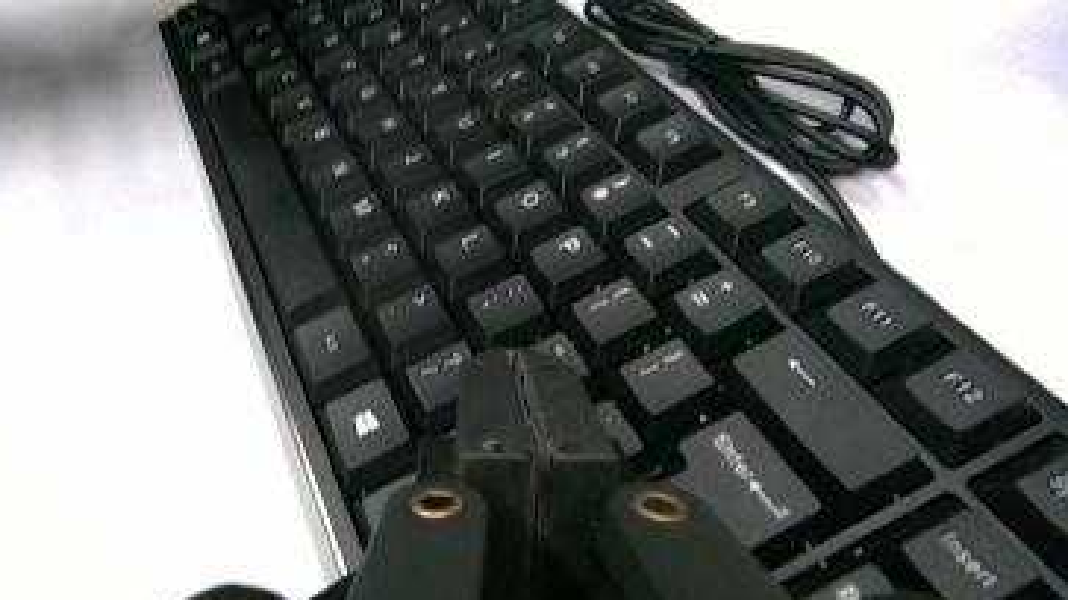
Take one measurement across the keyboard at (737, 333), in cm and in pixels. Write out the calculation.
Physical size ~ 18.3 cm
Endpoints: (229, 246), (1035, 384)
Apparent size = sqrt((1035 - 229)**2 + (384 - 246)**2) = 818 px
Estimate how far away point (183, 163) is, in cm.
22.9
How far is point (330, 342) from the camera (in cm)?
14.9
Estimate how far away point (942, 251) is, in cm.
15.2
